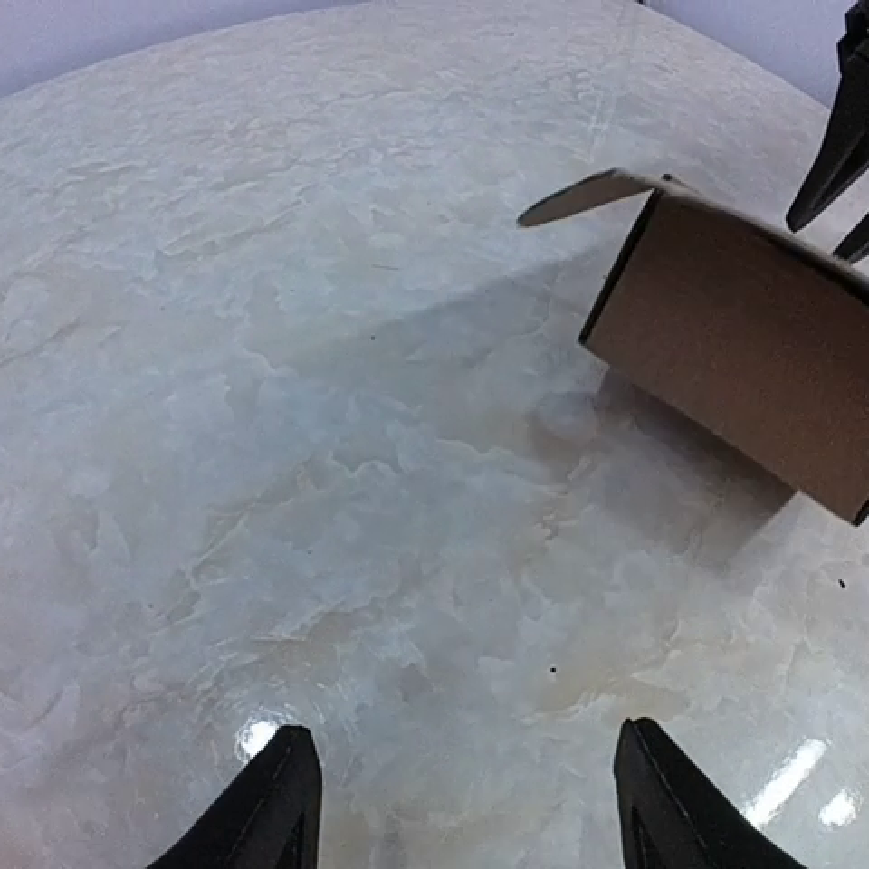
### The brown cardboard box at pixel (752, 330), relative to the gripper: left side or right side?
right

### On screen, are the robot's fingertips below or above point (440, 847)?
above

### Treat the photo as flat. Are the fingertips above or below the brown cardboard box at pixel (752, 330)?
below

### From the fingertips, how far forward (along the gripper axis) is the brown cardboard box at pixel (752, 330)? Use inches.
4.5 in

